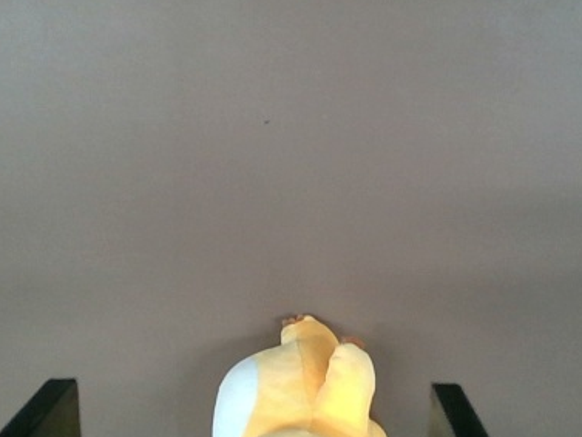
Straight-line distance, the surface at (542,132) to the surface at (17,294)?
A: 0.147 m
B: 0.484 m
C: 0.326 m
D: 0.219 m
B
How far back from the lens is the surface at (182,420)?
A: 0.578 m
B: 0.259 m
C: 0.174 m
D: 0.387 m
A
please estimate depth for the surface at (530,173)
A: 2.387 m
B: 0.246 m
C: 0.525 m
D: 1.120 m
C
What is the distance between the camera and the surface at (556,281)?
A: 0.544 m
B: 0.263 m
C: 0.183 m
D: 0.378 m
A
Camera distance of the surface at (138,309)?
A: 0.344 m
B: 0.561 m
B
